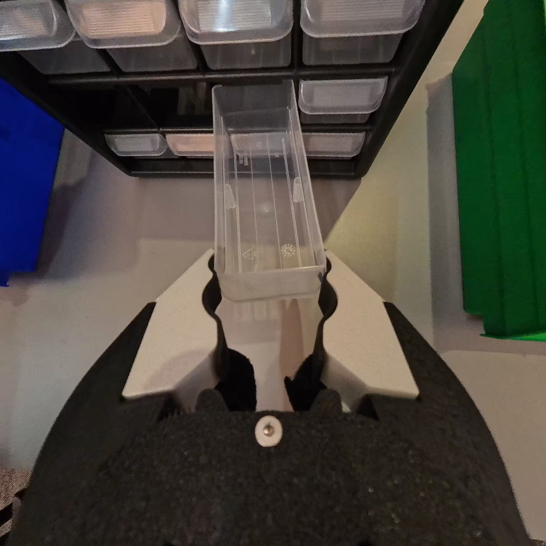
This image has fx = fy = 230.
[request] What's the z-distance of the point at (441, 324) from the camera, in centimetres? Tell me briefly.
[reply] About 22.1 cm.
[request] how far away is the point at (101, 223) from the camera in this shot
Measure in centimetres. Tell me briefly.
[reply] The depth is 26.8 cm.
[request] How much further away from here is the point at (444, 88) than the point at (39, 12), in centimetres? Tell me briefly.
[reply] 13.3 cm, approximately.
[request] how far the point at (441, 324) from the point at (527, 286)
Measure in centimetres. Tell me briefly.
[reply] roughly 8.1 cm
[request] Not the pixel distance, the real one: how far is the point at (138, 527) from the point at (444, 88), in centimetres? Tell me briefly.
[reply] approx 38.7 cm
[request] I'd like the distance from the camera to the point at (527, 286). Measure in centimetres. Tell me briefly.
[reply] Close to 15.2 cm.
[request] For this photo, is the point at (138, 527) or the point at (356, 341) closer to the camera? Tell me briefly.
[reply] Should be the point at (138, 527).
